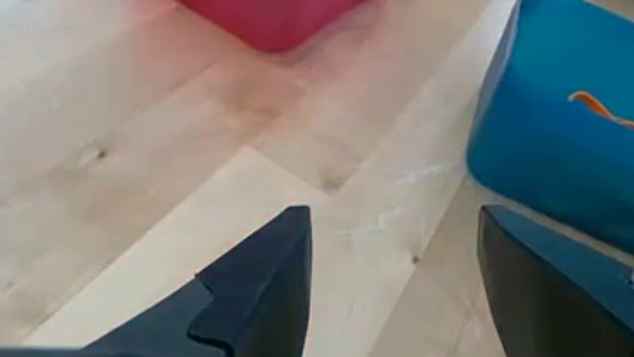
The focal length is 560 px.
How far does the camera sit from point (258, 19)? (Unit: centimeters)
30.1 cm
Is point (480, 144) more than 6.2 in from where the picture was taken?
yes
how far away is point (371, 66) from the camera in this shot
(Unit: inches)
13.1 in
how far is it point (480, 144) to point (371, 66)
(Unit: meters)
0.090 m
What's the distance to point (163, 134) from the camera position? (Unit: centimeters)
25.4 cm
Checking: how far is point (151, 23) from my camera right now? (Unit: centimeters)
30.6 cm
